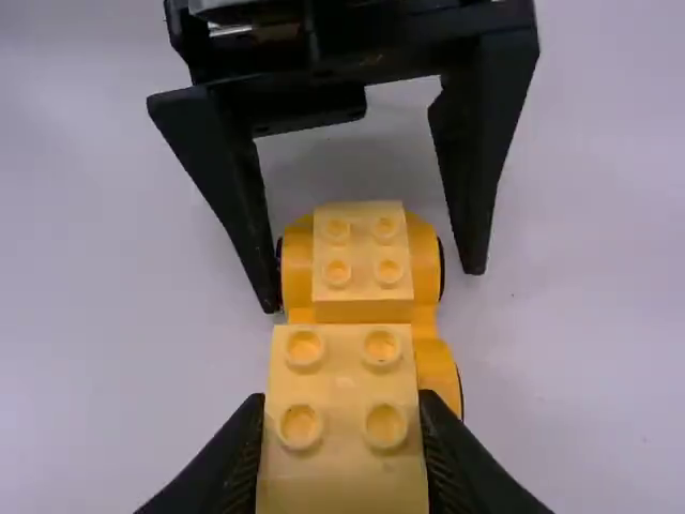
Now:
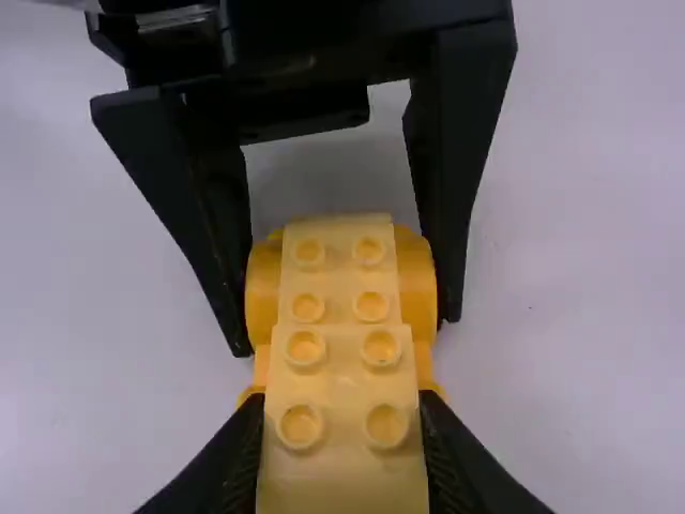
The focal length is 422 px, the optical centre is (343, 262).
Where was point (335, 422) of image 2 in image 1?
moved
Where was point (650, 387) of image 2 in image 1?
[609, 362]
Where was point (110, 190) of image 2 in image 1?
[138, 188]
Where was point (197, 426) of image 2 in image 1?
[226, 394]
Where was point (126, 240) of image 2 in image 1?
[155, 234]
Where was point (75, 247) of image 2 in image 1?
[109, 240]
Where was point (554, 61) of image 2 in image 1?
[535, 81]
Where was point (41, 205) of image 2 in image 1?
[75, 201]
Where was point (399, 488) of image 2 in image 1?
moved
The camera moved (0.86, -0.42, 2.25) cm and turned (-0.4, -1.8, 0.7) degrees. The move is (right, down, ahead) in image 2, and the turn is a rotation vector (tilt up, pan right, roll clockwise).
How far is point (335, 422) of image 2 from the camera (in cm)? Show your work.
Match in image 1: it moved, so can't triangulate
Depth by eye ~ 8.4 cm
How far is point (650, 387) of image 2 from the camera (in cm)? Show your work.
Match in image 1: (609, 362)
Lens distortion: small
With the camera's turn undone = (609, 362) rotated by (0.4, 1.8, -0.7) degrees = (629, 358)
Parallax in y = 358 - 387 = -29 px
Pixels from centre = 358 - 262 = 96 px
Depth = (focal length * move down - pixels from centre * move ahead) / parallax = (422 * (-0.42) - 96 * 2.25) / (-29) = (-177.24 - 216) / (-29) = -393.24 / (-29) = 13.6 cm
